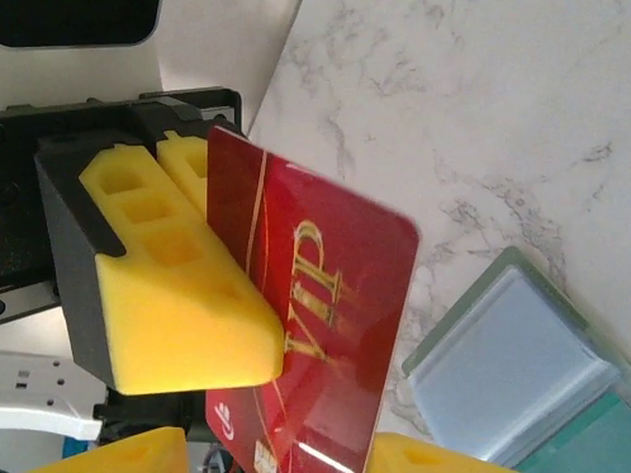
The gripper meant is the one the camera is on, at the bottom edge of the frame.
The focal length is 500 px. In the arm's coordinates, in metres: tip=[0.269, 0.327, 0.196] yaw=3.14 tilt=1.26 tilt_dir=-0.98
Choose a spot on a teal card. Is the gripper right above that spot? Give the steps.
Teal card: at (610, 462)
Going straight down, the gripper lands at: (320, 457)
Error right in the picture ≈ -0.034 m, after correcting for the viewing angle (in raw pixels, the point is right of the landing spot)
Error up in the picture ≈ 0.010 m
Picture right, in the arm's axes = (cos(yaw), sin(yaw)) = (cos(3.14), sin(3.14)) = (-1.000, 0.002)
Picture up, in the arm's axes = (-sin(yaw), cos(yaw)) = (-0.002, -1.000)
Move = error right × picture right + error up × picture up = -0.034 × (-1.000, 0.002) + 0.010 × (-0.002, -1.000) = (0.034, -0.010) m
New position = tip + move = (0.269, 0.327) + (0.034, -0.010) = (0.303, 0.317) m
Distance to move = √(0.034² + (-0.010)²) = 0.035 m
Lined up (within 0.02 m)? 0.035 ≥ 0.02, so no
